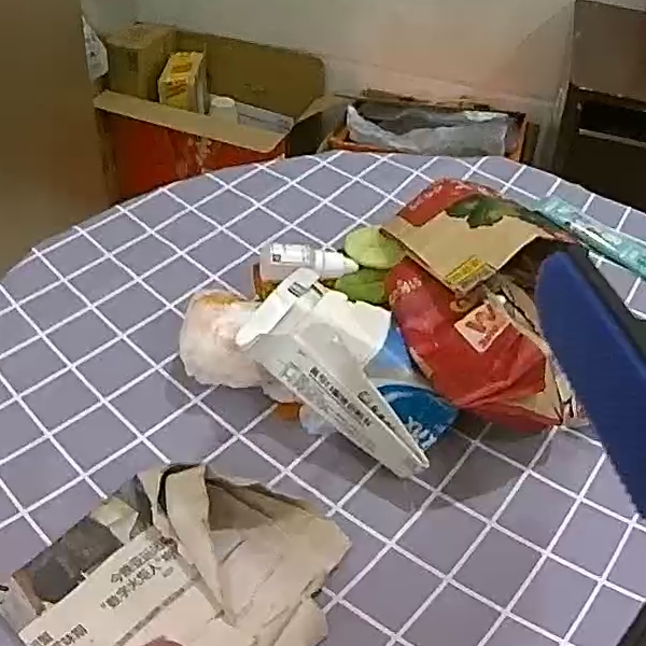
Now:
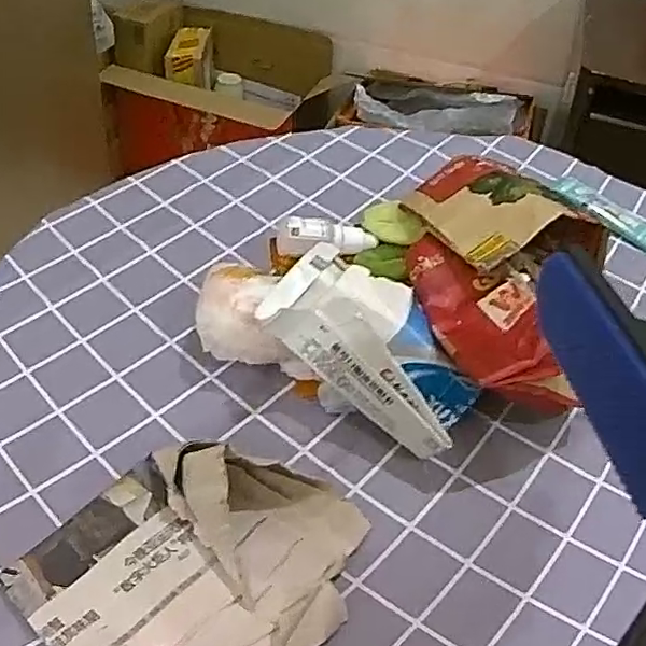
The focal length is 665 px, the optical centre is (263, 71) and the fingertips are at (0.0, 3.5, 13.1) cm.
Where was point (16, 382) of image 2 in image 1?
[8, 407]
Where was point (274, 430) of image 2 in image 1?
[256, 451]
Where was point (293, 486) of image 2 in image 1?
[274, 505]
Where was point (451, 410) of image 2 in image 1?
[430, 431]
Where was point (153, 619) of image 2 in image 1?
[138, 633]
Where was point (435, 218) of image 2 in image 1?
[413, 242]
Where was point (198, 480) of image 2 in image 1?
[181, 500]
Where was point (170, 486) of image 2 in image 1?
[154, 505]
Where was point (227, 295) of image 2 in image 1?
[209, 321]
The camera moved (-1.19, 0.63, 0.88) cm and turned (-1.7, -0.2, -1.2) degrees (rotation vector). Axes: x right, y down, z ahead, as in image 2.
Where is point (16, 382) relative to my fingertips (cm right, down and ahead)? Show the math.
In image 1: (8, 407)
Lens distortion: too large to triangulate
Estimated depth ≈ 31.6 cm
Right of the camera ≈ -13.5 cm
Down from the camera ≈ 17.0 cm
From the fingertips = (right, down, depth) − fingertips = (-13.5, 17.0, 31.6) − (0.0, 3.5, 13.1) = (-13.5, 13.5, 18.5) cm
If I closed now, would that point be between the fingertips? no
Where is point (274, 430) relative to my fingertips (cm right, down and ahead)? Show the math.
In image 1: (256, 451)
Lens distortion: too large to triangulate
Estimated depth ≈ 30.1 cm
Right of the camera ≈ 0.5 cm
Down from the camera ≈ 18.2 cm
From the fingertips = (right, down, depth) − fingertips = (0.5, 18.2, 30.1) − (0.0, 3.5, 13.1) = (0.5, 14.7, 17.0) cm
If I closed now, would that point be between the fingertips? no
